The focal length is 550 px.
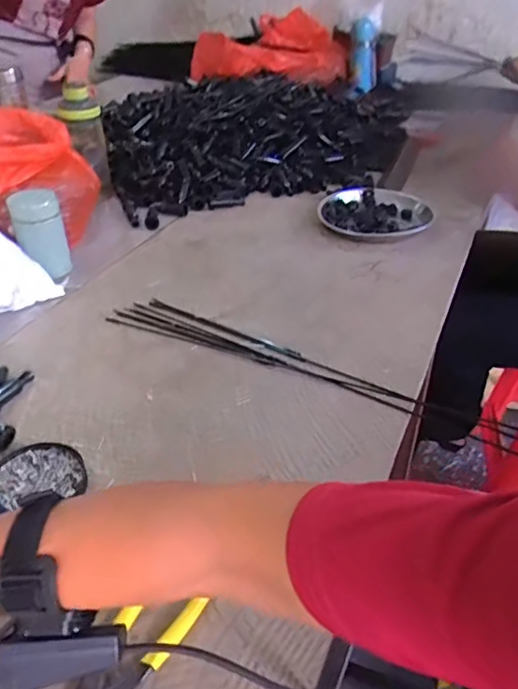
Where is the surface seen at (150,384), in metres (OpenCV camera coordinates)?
(-0.118, 0.043, 0.594)

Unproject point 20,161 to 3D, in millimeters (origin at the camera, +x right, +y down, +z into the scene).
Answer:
(-360, -277, 828)

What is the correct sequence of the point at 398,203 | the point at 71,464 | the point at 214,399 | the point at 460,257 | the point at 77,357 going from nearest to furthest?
1. the point at 71,464
2. the point at 214,399
3. the point at 77,357
4. the point at 460,257
5. the point at 398,203

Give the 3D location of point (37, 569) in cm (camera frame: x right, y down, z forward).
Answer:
(-11.5, 11.7, 28.6)

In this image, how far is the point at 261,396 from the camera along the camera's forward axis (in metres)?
0.569

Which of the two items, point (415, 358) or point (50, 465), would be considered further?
point (415, 358)

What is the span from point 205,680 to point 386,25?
181.5 centimetres

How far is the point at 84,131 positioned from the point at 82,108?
0.117ft

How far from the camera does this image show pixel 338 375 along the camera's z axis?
1.971 feet

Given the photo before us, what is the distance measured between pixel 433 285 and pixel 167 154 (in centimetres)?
58.0

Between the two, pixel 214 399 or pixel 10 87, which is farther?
pixel 10 87

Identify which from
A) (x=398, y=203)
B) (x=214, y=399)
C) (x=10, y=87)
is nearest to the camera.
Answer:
(x=214, y=399)

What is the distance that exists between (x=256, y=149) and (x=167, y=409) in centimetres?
72.2

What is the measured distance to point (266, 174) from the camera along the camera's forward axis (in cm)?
107.4

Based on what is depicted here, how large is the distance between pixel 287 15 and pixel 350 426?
1.551 metres

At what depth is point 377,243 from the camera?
2.743ft

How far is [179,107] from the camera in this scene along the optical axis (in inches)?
49.53

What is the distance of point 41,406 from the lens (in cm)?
56.9

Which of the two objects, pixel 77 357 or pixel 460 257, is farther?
pixel 460 257

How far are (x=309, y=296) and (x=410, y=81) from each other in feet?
4.056

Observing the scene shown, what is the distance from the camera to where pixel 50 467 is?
49.3 cm

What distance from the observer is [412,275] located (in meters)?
0.787

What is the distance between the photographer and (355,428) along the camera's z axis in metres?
0.537
